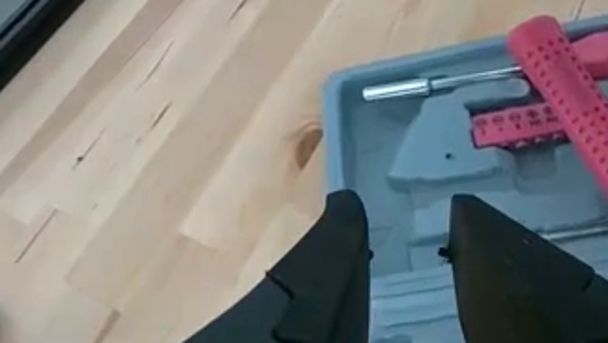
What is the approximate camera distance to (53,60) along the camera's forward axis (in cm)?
42.4

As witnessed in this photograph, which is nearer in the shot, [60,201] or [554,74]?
[554,74]

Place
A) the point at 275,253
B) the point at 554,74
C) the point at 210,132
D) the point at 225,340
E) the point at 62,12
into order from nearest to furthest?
the point at 225,340 < the point at 554,74 < the point at 275,253 < the point at 210,132 < the point at 62,12

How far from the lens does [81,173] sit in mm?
363

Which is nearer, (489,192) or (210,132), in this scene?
(489,192)

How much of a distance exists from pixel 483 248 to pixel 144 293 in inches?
9.91

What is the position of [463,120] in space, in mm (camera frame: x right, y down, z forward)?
(76, -24, 285)

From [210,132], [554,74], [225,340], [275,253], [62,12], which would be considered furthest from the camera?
[62,12]

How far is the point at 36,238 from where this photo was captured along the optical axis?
0.347m

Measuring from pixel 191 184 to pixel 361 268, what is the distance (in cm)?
26.2

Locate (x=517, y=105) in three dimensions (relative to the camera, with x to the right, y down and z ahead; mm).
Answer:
(101, -31, 278)

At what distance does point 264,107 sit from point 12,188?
0.516 ft

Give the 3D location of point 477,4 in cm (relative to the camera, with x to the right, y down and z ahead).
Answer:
(10.2, -9.8, 34.2)

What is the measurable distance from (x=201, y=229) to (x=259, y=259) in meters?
0.038

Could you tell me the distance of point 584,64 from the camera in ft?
0.825

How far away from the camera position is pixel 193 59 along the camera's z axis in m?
0.385

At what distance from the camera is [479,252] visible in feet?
0.284

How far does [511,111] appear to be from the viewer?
27.3 centimetres

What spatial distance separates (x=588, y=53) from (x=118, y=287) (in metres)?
0.251

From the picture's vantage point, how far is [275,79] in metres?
0.357

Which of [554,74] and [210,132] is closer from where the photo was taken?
[554,74]

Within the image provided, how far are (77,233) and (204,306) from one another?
0.302ft

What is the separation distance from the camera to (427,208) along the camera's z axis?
0.277m
